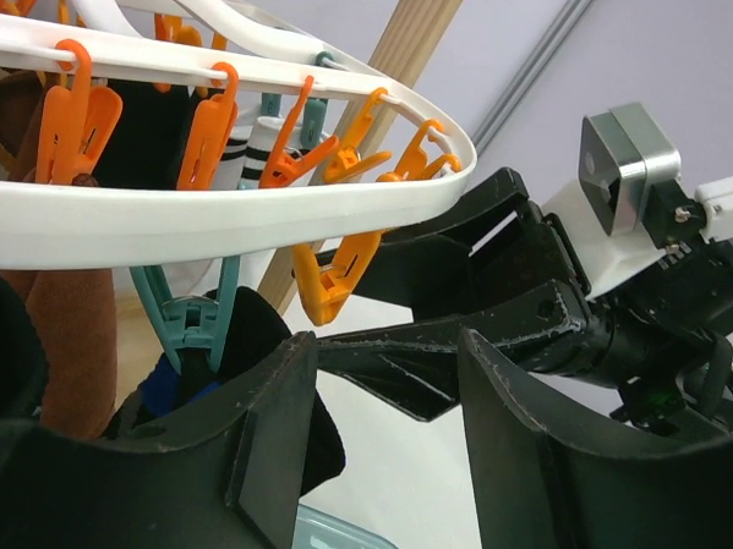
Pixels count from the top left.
<question>Is pixel (508, 159) nearer than 200 centimetres to the camera or not?</question>
<answer>Yes</answer>
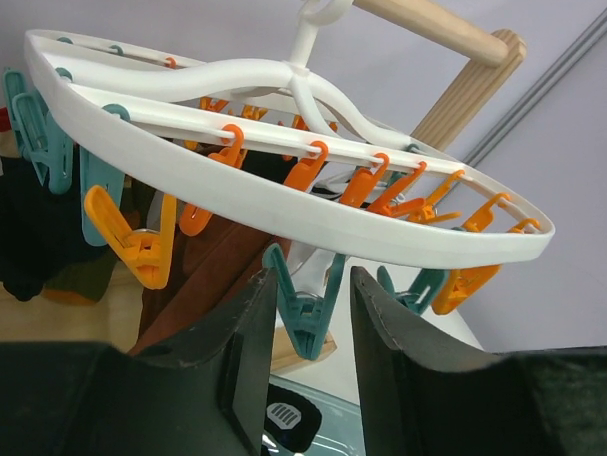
<question>Is pixel (379, 318) nearer than 6 centimetres to the camera or not?</question>
<answer>No</answer>
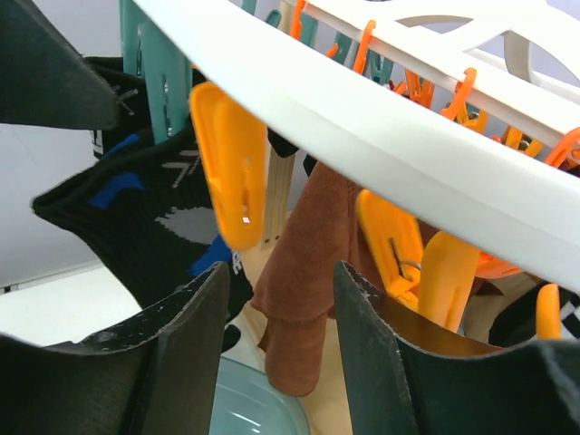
<question>Is pixel (71, 97) nearer than 6 centimetres to the camera or not?</question>
<answer>No</answer>
